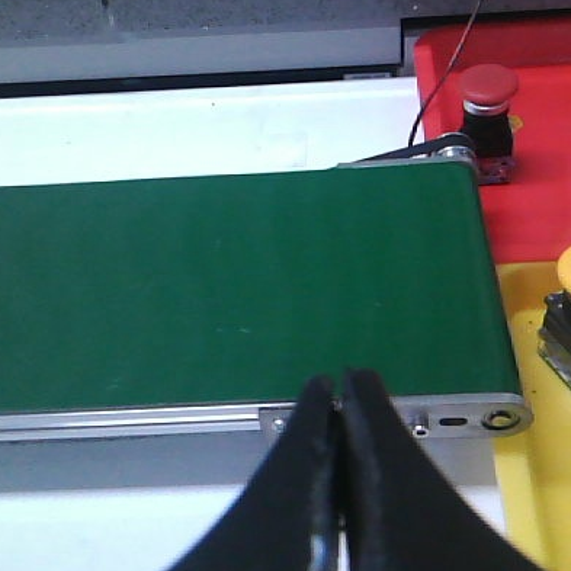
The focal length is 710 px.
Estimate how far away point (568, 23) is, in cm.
55.0
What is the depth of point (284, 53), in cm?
58.4
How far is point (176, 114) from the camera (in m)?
0.572
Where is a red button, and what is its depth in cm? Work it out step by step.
Position in the image: (488, 84)
Endpoints: (461, 84), (517, 84)
Span in the image = 517 - 461 = 56 px
Physical span ~ 3.3 cm
Depth = focal length * physical span / span in the image = 710 * 3.3 / 56 = 41.8 cm
